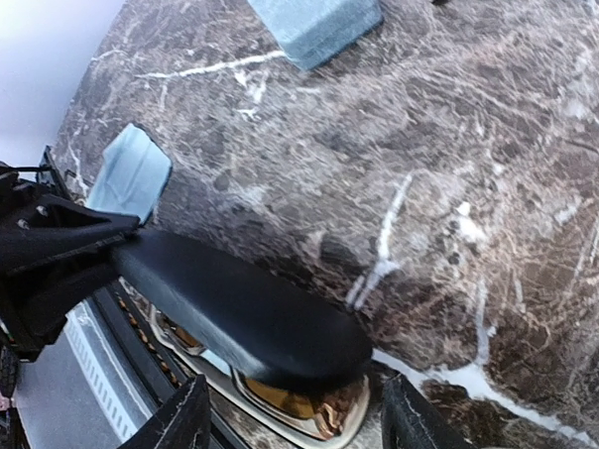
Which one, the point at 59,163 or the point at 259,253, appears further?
the point at 59,163

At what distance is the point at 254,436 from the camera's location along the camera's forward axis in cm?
17.4

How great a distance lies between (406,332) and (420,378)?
0.074 feet

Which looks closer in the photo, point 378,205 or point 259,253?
point 378,205

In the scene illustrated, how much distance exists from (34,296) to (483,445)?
221mm

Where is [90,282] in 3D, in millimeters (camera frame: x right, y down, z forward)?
(-103, 29, 144)

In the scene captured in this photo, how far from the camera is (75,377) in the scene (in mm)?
299

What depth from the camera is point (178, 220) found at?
0.243 metres

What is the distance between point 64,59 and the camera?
1.574 ft

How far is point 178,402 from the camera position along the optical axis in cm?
7.6

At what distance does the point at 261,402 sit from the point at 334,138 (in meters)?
0.146

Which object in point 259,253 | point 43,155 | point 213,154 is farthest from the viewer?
point 43,155

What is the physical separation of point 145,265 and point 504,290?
151 mm

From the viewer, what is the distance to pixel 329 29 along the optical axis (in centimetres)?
17.1

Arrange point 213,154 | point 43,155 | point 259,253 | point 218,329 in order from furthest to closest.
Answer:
point 43,155
point 213,154
point 259,253
point 218,329

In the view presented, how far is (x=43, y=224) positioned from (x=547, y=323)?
25.2 centimetres

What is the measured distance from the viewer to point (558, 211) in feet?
0.383

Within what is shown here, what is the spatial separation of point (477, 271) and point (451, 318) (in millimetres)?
24

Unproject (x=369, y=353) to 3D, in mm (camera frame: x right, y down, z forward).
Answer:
(25, 46, 115)

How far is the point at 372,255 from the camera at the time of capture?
0.527ft

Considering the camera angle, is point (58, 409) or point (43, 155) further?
point (43, 155)

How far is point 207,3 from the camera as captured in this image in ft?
0.978

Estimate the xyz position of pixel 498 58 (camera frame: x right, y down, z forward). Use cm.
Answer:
(10.2, -8.5, 14.0)
